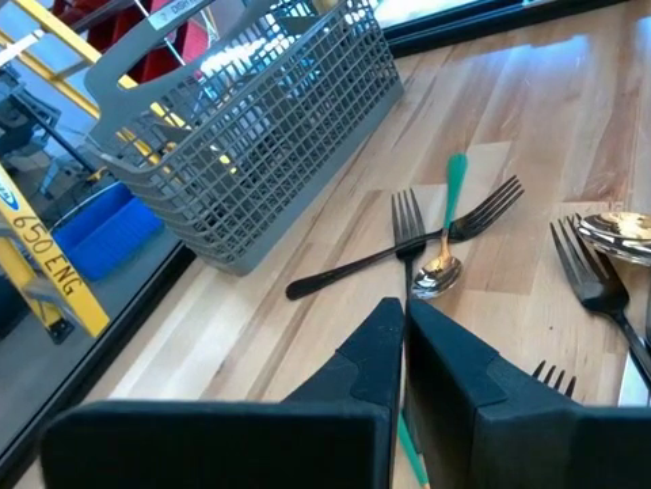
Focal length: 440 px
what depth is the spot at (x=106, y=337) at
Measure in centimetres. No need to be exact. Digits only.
44
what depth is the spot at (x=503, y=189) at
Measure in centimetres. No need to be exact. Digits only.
33
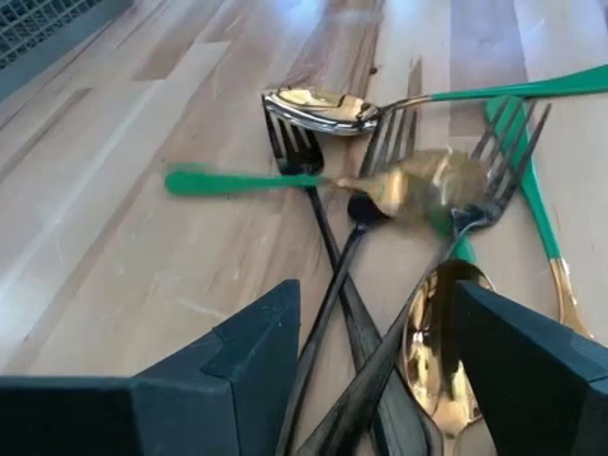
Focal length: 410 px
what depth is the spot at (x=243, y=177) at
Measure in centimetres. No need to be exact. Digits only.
23
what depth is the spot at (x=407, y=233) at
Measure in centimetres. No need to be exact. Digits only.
18
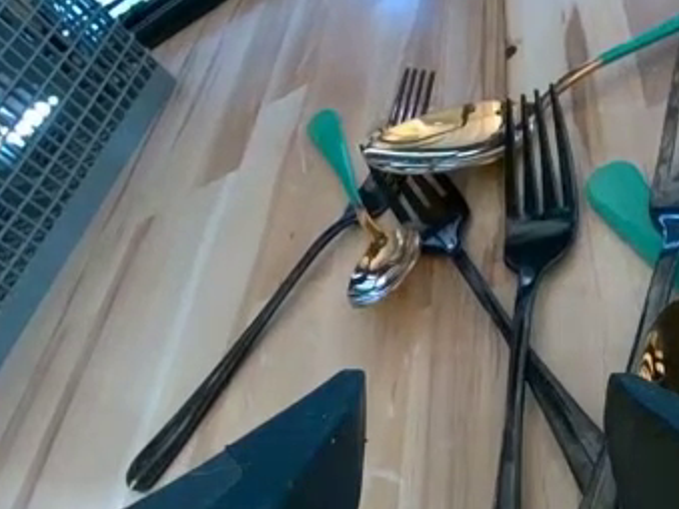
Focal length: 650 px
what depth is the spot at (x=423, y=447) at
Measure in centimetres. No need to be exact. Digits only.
19
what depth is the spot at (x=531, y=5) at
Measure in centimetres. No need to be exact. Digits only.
30
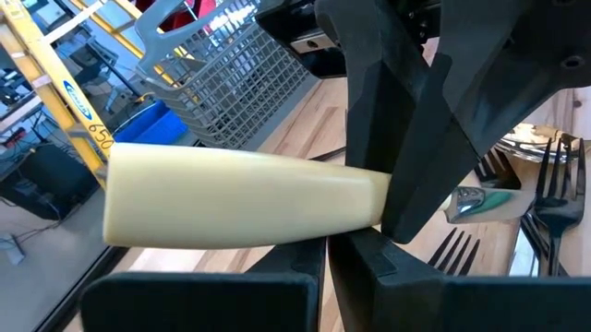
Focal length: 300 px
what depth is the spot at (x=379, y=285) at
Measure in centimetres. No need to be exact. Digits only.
6
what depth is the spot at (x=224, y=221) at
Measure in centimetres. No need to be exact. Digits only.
6
